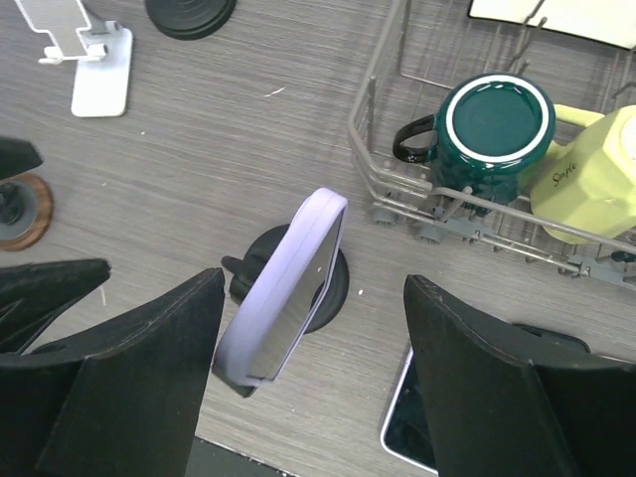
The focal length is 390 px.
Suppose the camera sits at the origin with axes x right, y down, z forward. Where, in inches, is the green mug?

4.9, -3.2, 11.0

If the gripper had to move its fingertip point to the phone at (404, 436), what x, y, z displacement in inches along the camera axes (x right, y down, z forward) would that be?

3.2, 6.6, 8.3

